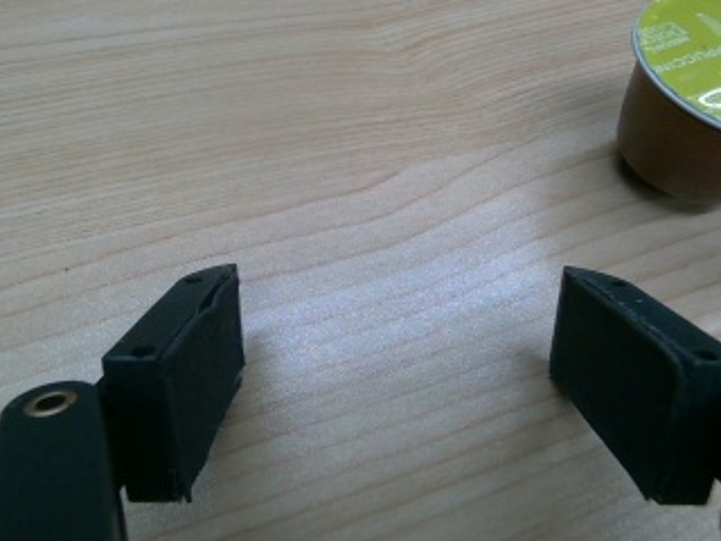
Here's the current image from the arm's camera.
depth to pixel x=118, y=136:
14 cm
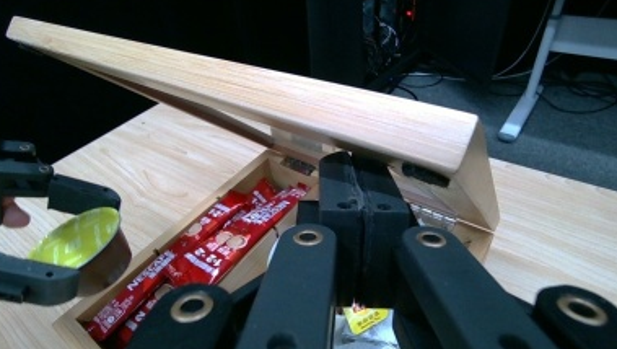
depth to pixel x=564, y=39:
144 cm
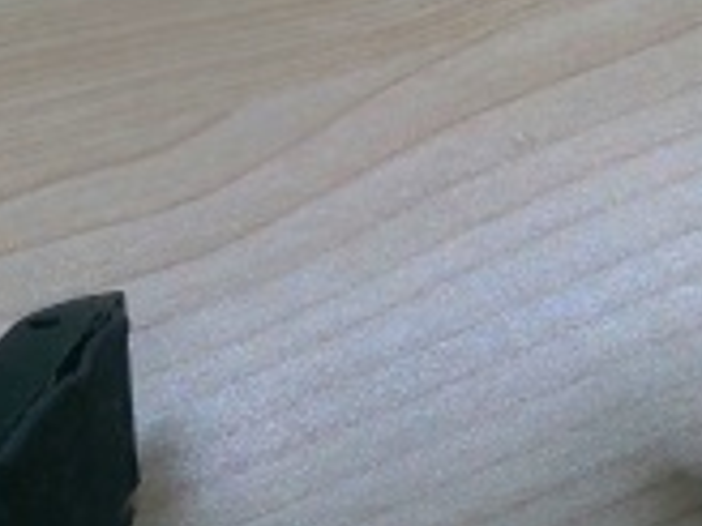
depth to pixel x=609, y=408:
11 cm
